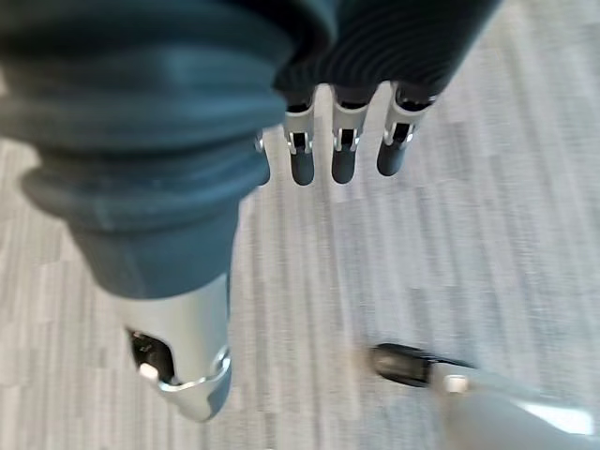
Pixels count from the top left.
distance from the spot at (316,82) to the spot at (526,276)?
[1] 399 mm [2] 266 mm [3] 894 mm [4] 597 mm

4

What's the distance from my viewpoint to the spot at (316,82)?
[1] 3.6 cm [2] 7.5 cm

2

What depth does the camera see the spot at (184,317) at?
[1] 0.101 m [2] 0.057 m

2

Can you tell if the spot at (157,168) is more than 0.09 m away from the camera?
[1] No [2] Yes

1

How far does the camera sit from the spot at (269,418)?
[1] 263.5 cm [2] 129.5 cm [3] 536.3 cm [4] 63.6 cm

4

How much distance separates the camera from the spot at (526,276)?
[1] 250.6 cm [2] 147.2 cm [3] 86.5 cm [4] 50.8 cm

4

